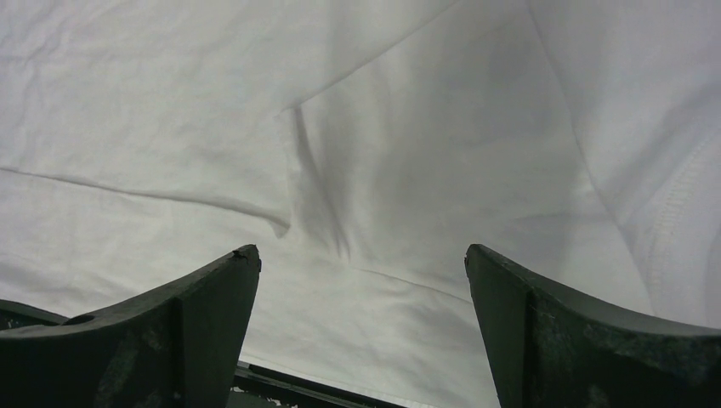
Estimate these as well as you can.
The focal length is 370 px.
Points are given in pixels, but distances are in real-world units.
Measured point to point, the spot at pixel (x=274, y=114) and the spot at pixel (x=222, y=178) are 60 mm apart.
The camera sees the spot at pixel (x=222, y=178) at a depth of 257 mm.
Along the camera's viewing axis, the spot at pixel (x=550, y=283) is 101 mm out.
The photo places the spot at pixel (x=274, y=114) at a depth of 240 mm.
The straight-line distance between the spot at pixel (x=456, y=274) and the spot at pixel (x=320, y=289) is 91 mm.
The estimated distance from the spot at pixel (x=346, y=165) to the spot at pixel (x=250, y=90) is 81 mm.
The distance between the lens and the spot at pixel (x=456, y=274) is 231 mm.
